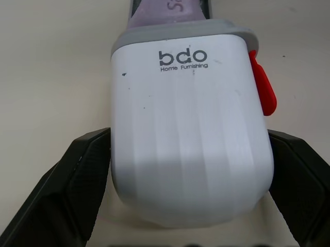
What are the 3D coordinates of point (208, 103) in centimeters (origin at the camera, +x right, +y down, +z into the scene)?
(1.6, -0.7, 7.5)

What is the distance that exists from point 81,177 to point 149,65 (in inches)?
1.97

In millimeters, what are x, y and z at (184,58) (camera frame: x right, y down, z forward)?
(8, -27, 84)

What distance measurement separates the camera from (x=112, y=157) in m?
0.073

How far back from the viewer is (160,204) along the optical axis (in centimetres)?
6.7

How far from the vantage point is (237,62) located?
3.28 inches

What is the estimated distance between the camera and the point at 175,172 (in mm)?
68

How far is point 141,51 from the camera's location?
0.285 ft

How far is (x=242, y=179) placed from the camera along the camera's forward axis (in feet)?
0.218

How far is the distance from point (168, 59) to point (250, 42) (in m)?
0.042

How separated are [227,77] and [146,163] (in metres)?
0.046

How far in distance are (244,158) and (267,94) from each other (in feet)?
0.143

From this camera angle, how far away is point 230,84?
0.257 ft

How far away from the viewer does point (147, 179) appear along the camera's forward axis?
0.223ft

